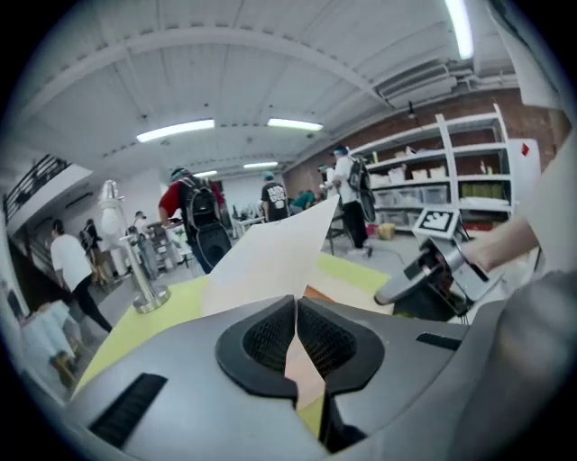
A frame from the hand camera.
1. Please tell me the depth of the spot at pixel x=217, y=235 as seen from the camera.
about 1.22 m
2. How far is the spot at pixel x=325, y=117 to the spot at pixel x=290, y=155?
about 2.68 m
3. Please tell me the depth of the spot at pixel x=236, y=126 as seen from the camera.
about 2.48 m
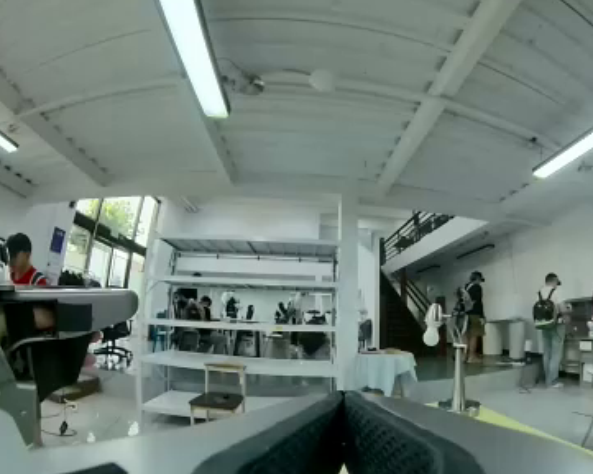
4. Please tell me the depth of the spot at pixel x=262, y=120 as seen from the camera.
about 2.43 m
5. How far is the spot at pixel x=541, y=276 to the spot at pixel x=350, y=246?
about 3.61 m
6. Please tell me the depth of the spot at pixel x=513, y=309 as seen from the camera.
about 3.46 m
